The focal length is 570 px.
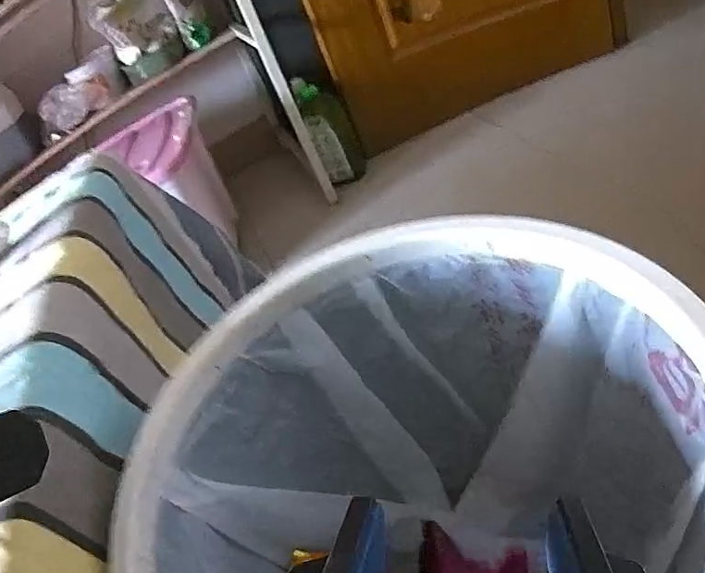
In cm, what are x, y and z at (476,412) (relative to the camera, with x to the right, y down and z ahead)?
(7.1, 7.2, 31.5)

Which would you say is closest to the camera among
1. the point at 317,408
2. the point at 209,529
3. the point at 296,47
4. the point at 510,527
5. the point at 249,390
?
the point at 209,529

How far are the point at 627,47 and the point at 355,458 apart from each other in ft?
5.072

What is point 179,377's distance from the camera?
0.820 ft

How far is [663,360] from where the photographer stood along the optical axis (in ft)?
0.641

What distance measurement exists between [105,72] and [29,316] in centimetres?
109.8

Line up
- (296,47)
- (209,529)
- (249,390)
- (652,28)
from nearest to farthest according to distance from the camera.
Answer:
(209,529)
(249,390)
(296,47)
(652,28)

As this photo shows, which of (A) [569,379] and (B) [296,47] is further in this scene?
(B) [296,47]

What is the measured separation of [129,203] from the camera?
433mm

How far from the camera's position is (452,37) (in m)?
1.225

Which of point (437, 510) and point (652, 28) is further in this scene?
point (652, 28)

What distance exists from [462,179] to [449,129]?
0.745 feet

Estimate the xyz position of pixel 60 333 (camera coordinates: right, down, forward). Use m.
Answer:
(-0.152, 0.018, 0.267)

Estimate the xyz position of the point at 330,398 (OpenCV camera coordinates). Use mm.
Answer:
(-12, 58, 295)

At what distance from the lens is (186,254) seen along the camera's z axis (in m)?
0.509

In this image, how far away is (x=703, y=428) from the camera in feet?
0.560

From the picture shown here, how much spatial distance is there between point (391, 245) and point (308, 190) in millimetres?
1071

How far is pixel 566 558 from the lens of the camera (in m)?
0.090

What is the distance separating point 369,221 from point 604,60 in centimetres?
84.0

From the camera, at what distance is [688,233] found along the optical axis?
2.706 feet

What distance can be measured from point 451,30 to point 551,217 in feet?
1.815

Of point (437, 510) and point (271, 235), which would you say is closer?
point (437, 510)

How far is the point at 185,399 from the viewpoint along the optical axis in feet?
0.800
